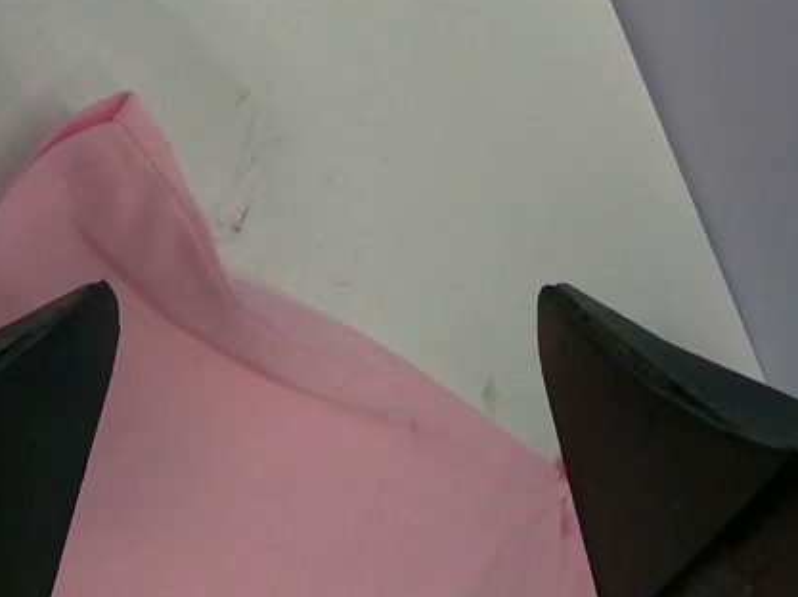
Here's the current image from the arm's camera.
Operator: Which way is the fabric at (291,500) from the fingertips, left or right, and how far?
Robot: left by 19 millimeters
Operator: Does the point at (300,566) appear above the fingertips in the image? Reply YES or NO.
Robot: NO
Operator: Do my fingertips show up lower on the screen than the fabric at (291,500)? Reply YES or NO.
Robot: NO
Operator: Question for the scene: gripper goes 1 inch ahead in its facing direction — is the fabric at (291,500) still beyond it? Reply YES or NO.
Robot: NO
